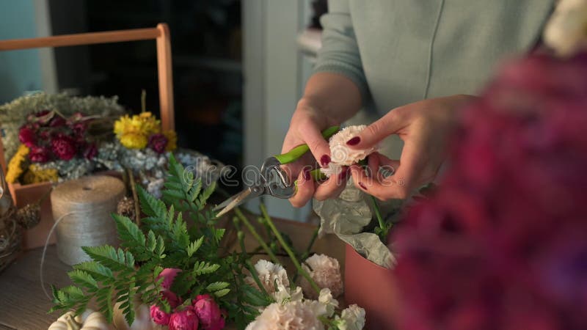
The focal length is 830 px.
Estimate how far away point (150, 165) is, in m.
1.166
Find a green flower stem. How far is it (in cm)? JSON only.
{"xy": [288, 250], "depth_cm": 97.5}
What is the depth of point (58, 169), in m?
1.126
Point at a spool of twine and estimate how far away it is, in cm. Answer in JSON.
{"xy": [85, 215], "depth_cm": 102.8}
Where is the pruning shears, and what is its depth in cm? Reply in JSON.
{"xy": [274, 177], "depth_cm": 97.2}
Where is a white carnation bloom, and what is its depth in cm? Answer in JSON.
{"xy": [344, 149], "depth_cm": 91.2}
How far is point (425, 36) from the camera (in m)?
1.154
